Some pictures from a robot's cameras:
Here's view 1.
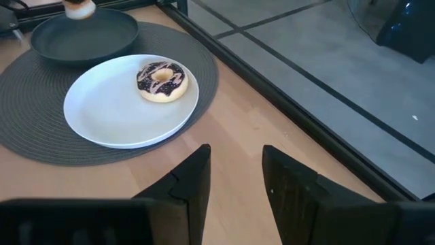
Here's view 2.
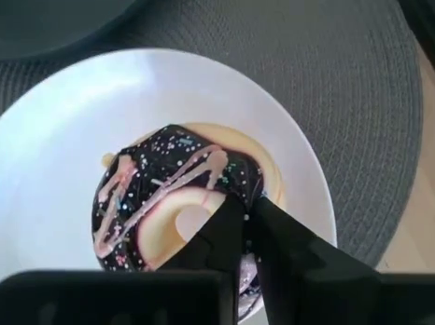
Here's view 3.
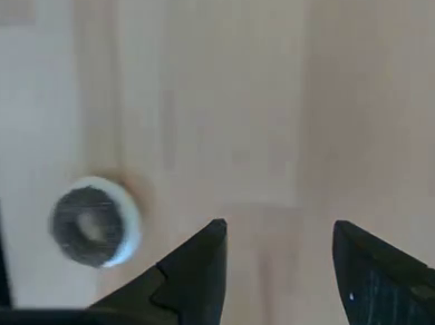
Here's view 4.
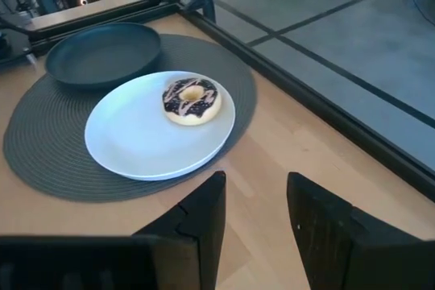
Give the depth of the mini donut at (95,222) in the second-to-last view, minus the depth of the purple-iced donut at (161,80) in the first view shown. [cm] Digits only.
-15.6

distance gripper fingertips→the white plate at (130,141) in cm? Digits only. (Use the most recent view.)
27.8

